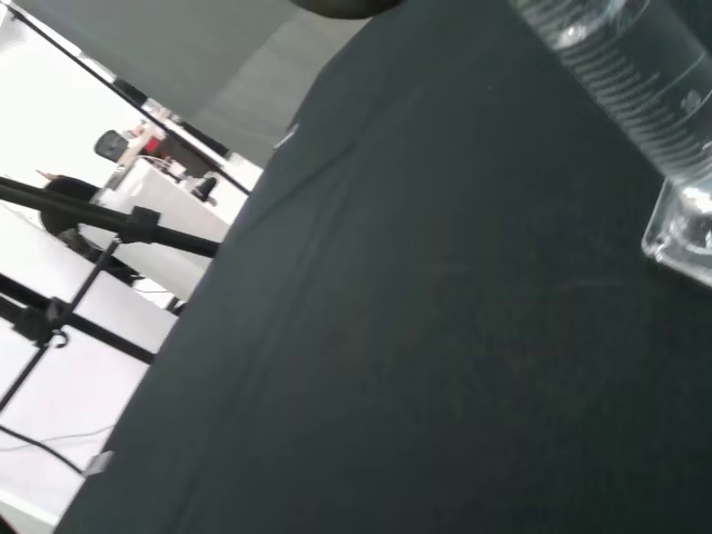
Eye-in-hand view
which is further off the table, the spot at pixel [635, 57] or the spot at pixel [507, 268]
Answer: the spot at pixel [635, 57]
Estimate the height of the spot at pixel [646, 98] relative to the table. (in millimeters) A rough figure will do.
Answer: about 53 millimeters
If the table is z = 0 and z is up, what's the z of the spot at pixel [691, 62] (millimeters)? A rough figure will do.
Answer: about 51 millimeters
